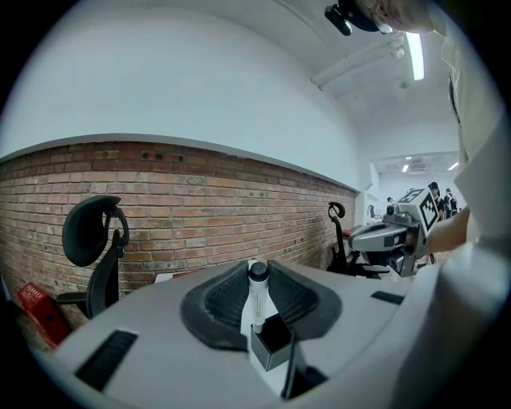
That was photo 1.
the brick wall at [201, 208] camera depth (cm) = 62.6
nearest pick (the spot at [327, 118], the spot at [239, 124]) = spot at [239, 124]
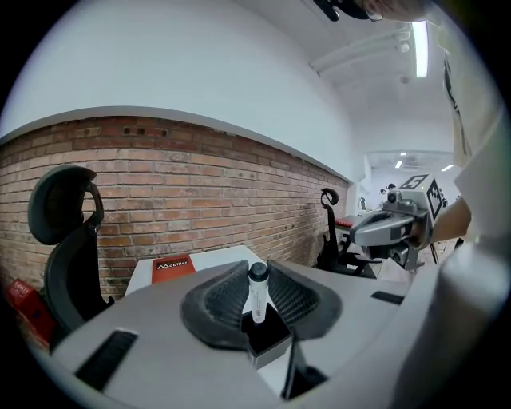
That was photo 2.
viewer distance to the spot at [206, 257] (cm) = 56.2
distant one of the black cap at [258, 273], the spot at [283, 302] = black cap at [258, 273]
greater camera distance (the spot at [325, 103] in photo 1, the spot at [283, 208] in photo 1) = spot at [325, 103] in photo 1
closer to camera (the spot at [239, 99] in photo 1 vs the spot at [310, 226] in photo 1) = spot at [239, 99] in photo 1
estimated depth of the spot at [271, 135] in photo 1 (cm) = 71.2
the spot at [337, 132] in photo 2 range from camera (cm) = 134.3
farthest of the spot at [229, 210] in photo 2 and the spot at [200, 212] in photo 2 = spot at [229, 210] in photo 2
